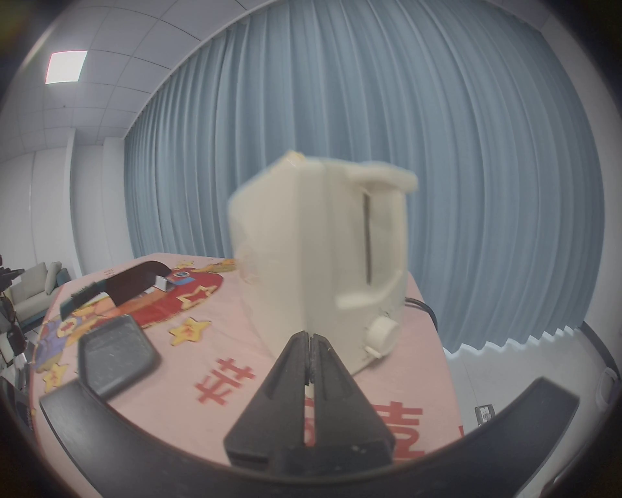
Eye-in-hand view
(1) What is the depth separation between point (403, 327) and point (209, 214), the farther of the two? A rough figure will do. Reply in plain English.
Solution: The range offset of point (209, 214) beyond point (403, 327) is 100 cm.
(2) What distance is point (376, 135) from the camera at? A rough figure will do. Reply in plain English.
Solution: The distance from the camera to point (376, 135) is 69 cm.
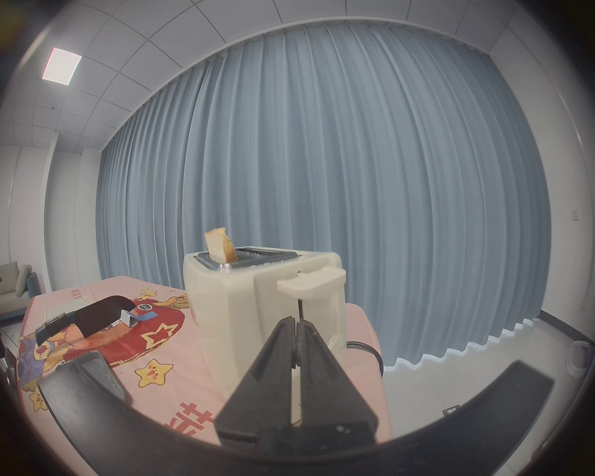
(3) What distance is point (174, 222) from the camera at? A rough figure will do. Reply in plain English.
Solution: The distance from the camera to point (174, 222) is 107 cm.
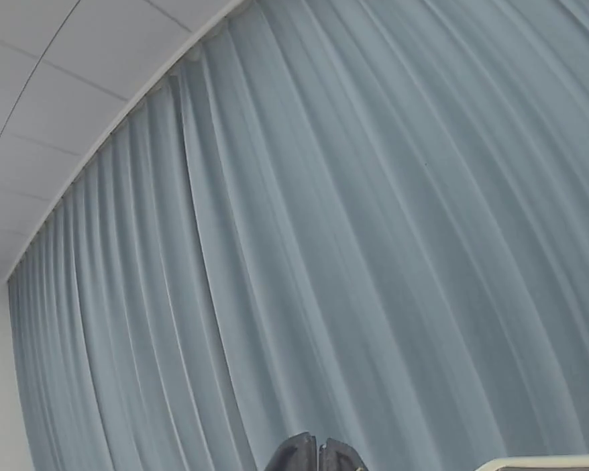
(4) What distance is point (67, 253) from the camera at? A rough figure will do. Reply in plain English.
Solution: The distance from the camera to point (67, 253) is 232 cm.
